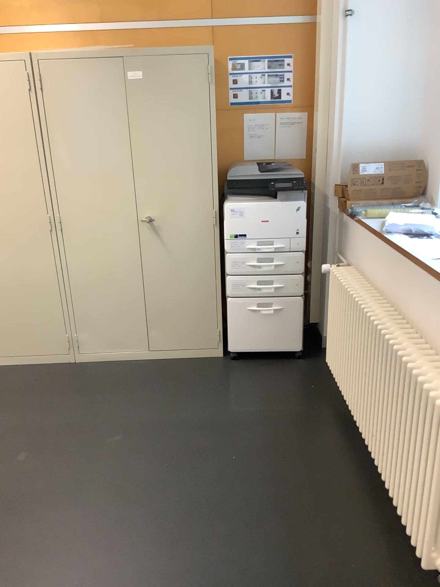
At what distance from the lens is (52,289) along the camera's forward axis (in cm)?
313

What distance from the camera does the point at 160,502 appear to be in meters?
2.04

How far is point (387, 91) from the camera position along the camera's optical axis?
2.87 meters

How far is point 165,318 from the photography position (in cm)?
322

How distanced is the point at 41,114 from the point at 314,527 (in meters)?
2.52

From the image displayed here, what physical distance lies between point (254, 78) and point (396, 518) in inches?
105

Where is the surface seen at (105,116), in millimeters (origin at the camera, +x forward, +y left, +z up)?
(2797, 652, 975)

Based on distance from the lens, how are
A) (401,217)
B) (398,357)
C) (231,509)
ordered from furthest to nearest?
(401,217) > (231,509) > (398,357)

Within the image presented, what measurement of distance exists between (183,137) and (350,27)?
1135 mm

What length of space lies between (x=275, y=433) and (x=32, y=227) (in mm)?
1891

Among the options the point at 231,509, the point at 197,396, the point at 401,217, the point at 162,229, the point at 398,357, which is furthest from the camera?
the point at 162,229

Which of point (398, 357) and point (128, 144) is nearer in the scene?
point (398, 357)

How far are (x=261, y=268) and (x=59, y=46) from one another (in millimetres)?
1918

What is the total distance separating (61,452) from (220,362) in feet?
3.88

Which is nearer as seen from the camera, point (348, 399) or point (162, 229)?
point (348, 399)

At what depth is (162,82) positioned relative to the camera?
274 cm

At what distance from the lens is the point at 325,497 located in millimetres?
2029

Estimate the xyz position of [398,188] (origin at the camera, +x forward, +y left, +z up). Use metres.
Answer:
(2.86, -1.06, 0.58)

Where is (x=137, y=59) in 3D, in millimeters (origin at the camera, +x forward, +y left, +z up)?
(2703, 452, 1260)

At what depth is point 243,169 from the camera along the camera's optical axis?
10.5ft

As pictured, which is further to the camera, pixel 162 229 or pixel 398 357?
pixel 162 229

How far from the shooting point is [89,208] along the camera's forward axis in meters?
2.97

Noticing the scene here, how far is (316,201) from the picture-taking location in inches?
126
